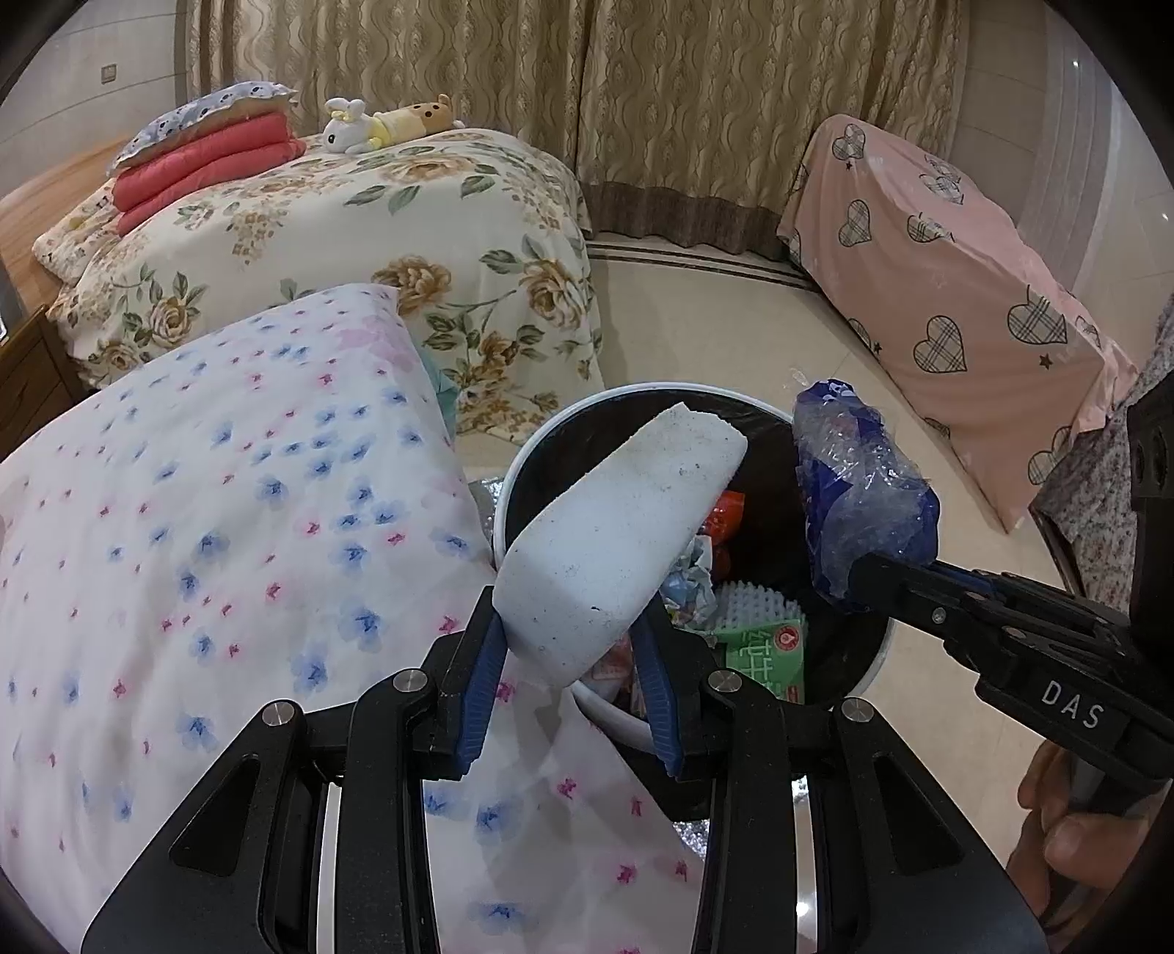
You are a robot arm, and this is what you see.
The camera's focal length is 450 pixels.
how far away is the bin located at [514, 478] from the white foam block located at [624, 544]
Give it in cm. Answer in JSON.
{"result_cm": 12.2}

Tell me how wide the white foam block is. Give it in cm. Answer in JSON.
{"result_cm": 2.7}

